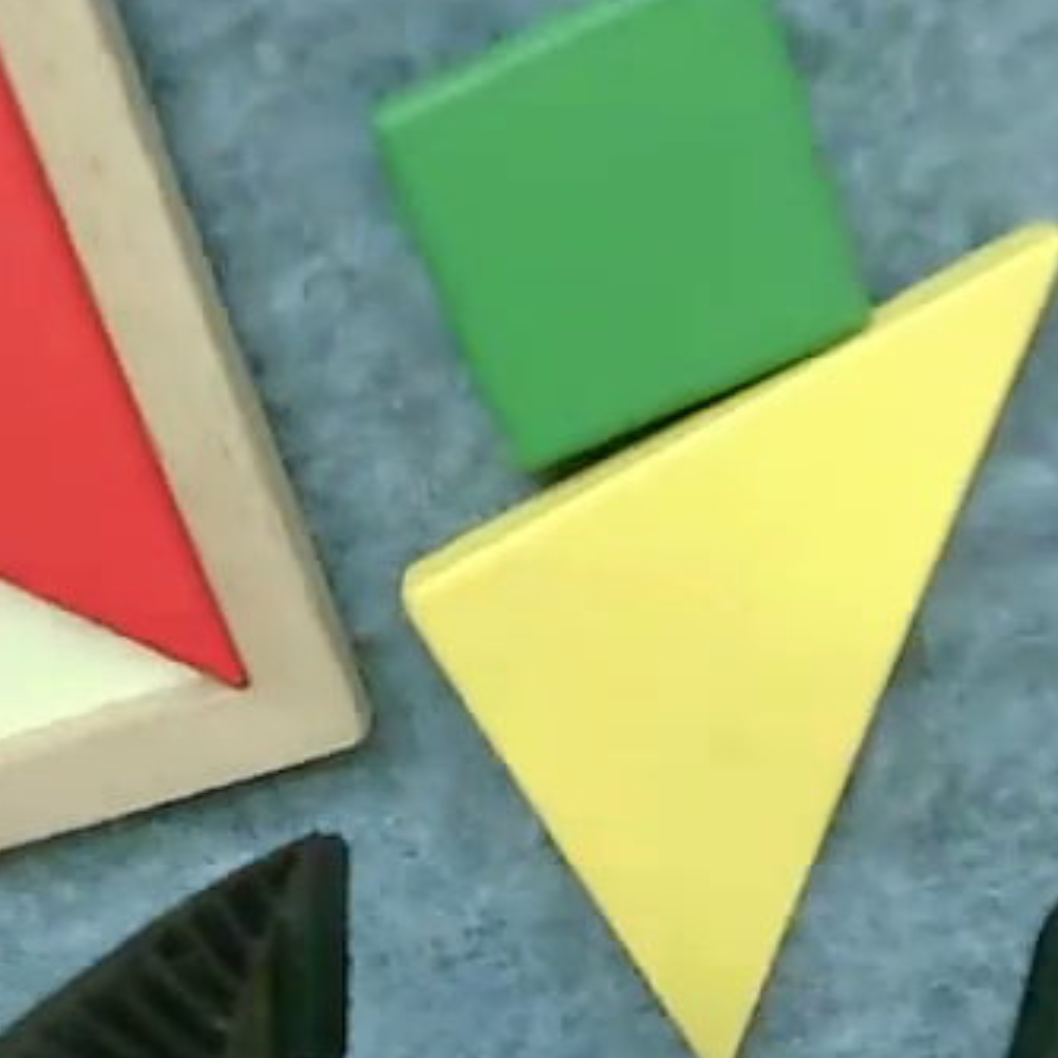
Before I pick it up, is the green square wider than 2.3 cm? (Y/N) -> Y.
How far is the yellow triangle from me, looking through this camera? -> 14.0 cm.
